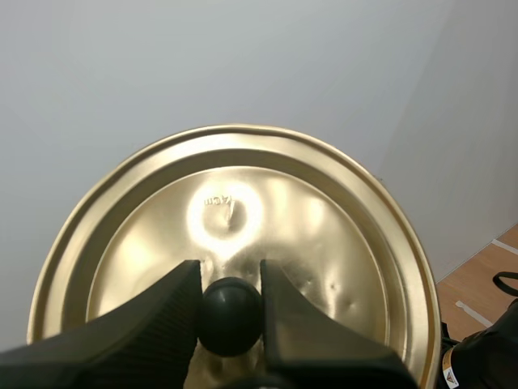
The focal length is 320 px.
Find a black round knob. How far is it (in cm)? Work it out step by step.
Pixel: (229, 324)
Edges: (229, 277), (229, 356)
Size in the image = 356 - 277 = 79 px
Physical size ≈ 2.7 cm
Distance from the camera = focal length × physical size / size in the image = 320 × 2.7 / 79 = 10.9 cm
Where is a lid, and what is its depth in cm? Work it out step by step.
Pixel: (235, 196)
Edges: (65, 225), (428, 266)
Size in the image = √((428 - 65)² + (266 - 225)²) = 365 px
Physical size ≈ 15.5 cm
Distance from the camera = focal length × physical size / size in the image = 320 × 15.5 / 365 = 13.6 cm
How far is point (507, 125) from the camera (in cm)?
57.8
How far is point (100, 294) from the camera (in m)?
0.142
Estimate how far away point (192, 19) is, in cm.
36.6
